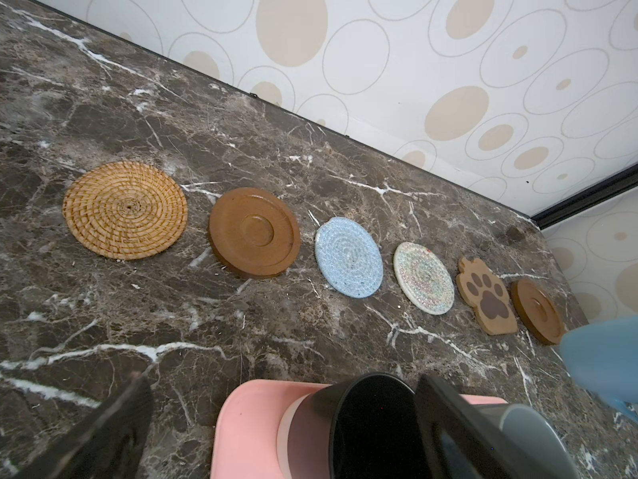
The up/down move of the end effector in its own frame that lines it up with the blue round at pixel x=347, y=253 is 9 centimetres down.
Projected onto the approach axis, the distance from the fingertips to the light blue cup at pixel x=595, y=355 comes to 13 centimetres.
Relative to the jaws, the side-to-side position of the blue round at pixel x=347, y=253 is 9 centimetres to the right.
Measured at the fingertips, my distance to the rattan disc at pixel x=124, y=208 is 25 centimetres.
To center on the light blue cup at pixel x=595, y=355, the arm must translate right.
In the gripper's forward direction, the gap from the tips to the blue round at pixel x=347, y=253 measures 25 centimetres.
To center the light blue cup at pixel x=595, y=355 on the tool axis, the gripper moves 32 centimetres to the right and 14 centimetres down.
